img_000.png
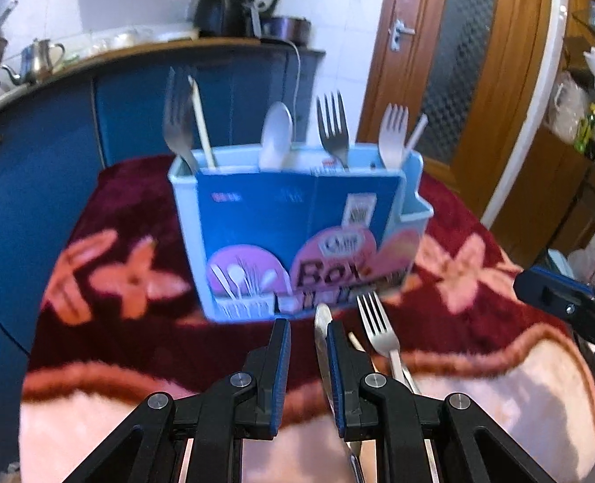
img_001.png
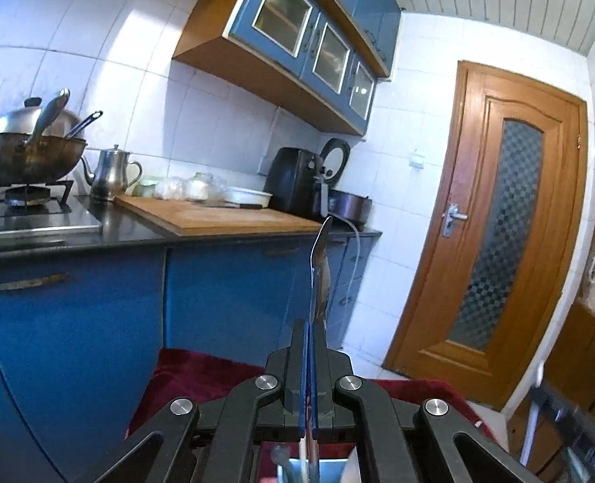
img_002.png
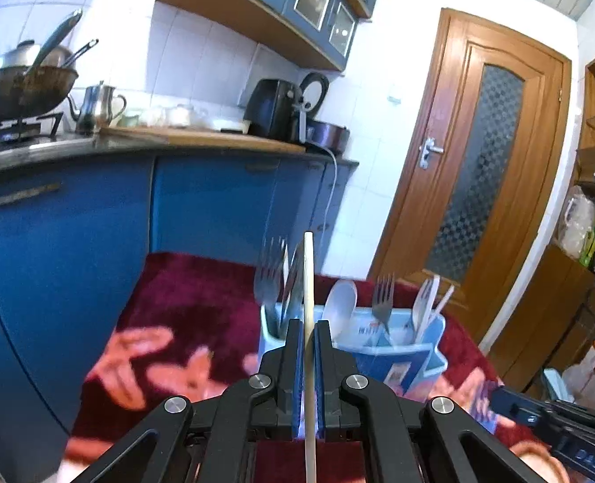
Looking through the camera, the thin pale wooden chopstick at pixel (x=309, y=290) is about 131 mm away.
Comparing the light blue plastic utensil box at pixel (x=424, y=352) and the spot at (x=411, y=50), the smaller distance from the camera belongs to the light blue plastic utensil box at pixel (x=424, y=352).
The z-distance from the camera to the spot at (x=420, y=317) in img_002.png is 266 mm.
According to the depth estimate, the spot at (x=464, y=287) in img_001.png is 1237 mm from the camera.
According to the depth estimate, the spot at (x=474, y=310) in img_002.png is 1349 mm from the camera.
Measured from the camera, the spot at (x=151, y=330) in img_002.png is 294 mm away.
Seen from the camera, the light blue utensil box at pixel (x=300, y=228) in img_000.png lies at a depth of 162 mm.
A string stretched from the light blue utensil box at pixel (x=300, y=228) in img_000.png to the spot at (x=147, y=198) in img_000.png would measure 255 mm.
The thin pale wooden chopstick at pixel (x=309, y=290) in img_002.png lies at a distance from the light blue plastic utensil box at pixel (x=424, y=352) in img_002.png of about 141 mm.
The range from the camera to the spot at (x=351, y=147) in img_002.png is 1523 mm.
